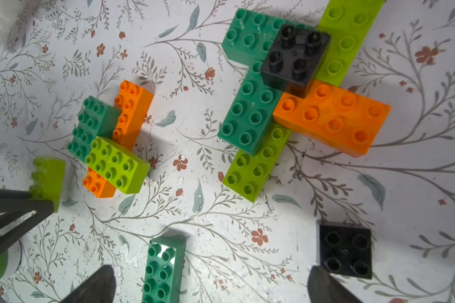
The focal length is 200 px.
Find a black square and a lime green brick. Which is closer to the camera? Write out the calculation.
Black square: at (345, 249), depth: about 14.0 cm
Lime green brick: at (115, 163), depth: about 19.4 cm
Comparison: 14.0 < 19.4
Closer: black square
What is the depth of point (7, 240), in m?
0.196
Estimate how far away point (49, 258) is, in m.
0.278
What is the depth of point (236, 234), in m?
0.188
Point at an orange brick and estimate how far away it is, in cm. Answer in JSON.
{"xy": [335, 116], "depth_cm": 13.1}
